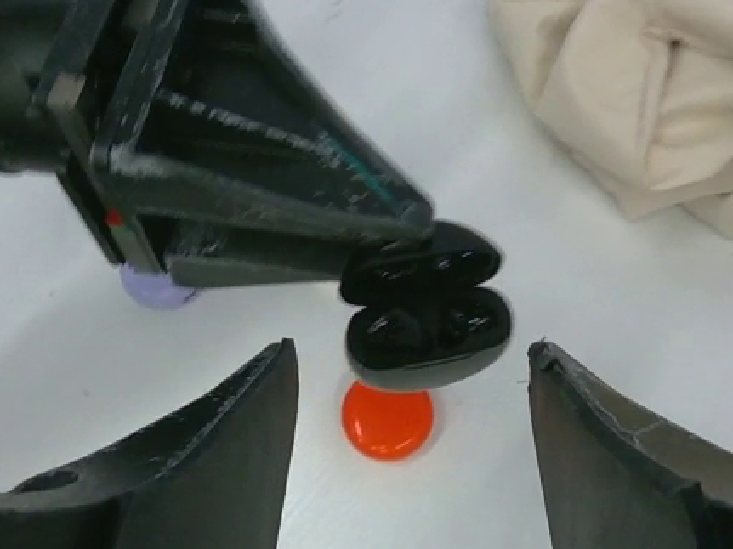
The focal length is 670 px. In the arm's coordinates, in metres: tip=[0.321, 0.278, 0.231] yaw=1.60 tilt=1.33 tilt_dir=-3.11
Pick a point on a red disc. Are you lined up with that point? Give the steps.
Red disc: pixel (385, 425)
Where the gripper would land if lowered straight down: (416, 491)
Offset right in the image: about -0.016 m
Offset up in the image: about 0.029 m
Image right, in the arm's axes = (cos(yaw), sin(yaw)) = (cos(1.60), sin(1.60)) = (-0.029, 1.000)
Image up, in the arm's axes = (-sin(yaw), cos(yaw)) = (-1.000, -0.029)
Move = offset right * image right + offset up * image up = -0.016 * (-0.029, 1.000) + 0.029 * (-1.000, -0.029) = (-0.029, -0.017) m
Target = tip + move = (0.321, 0.278) + (-0.029, -0.017) = (0.292, 0.261) m
Distance to move = sqrt((-0.029)^2 + (-0.017)^2) = 0.034 m
Lined up (within 0.02 m)? 0.034 >= 0.02, so no
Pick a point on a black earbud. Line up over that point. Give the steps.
Black earbud: pixel (427, 328)
Where the gripper would land if lowered straight down: (416, 491)
Offset right in the image: about 0.004 m
Offset up in the image: about 0.017 m
Image right, in the arm's axes = (cos(yaw), sin(yaw)) = (cos(1.60), sin(1.60)) = (-0.029, 1.000)
Image up, in the arm's axes = (-sin(yaw), cos(yaw)) = (-1.000, -0.029)
Move = offset right * image right + offset up * image up = 0.004 * (-0.029, 1.000) + 0.017 * (-1.000, -0.029) = (-0.017, 0.004) m
Target = tip + move = (0.321, 0.278) + (-0.017, 0.004) = (0.304, 0.282) m
Distance to move = sqrt((-0.017)^2 + 0.004^2) = 0.017 m
Lined up before the move (within 0.02 m)? 0.017 < 0.02, so yes
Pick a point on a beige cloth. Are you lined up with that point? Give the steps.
Beige cloth: pixel (730, 38)
Where the gripper would land if lowered straight down: (416, 491)
Offset right in the image: about 0.162 m
Offset up in the image: about 0.208 m
Image right, in the arm's axes = (cos(yaw), sin(yaw)) = (cos(1.60), sin(1.60)) = (-0.029, 1.000)
Image up, in the arm's axes = (-sin(yaw), cos(yaw)) = (-1.000, -0.029)
Move = offset right * image right + offset up * image up = 0.162 * (-0.029, 1.000) + 0.208 * (-1.000, -0.029) = (-0.213, 0.156) m
Target = tip + move = (0.321, 0.278) + (-0.213, 0.156) = (0.108, 0.434) m
Distance to move = sqrt((-0.213)^2 + 0.156^2) = 0.264 m
Lined up (within 0.02 m)? 0.264 >= 0.02, so no
